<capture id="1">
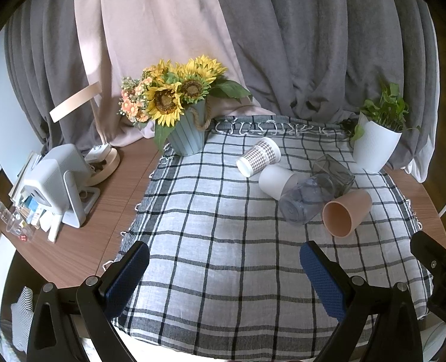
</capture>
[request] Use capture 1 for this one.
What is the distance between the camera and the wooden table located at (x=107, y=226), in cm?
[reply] 37.5
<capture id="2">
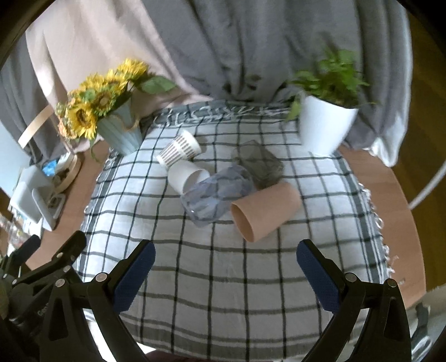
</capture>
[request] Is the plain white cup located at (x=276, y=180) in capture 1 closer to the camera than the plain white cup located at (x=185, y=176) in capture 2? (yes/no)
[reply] No.
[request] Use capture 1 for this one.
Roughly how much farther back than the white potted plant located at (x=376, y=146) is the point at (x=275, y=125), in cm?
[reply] 20.5
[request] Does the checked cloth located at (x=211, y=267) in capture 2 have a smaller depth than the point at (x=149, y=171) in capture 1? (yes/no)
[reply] Yes.
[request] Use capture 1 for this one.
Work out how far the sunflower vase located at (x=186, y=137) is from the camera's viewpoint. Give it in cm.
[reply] 48.4
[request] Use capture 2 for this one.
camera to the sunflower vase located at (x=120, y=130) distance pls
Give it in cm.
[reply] 39.1
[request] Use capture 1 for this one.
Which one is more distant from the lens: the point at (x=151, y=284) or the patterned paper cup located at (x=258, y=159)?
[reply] patterned paper cup located at (x=258, y=159)
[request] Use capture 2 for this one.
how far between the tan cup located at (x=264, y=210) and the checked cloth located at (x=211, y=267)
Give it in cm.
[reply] 13.1
